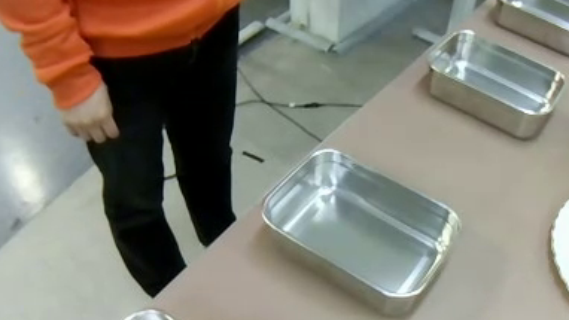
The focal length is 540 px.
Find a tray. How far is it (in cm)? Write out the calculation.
Pixel: (379, 238)
Endpoints: (286, 179), (437, 274)
Size in the image = √((437 - 286)² + (274 - 179)²) = 178 px
Physical size ≈ 18.5 cm
Depth = focal length · physical size / size in the image = 540 · 18.5 / 178 = 56.1 cm
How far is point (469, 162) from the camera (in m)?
0.673
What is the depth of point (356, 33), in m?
2.296
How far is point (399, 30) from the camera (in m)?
2.419
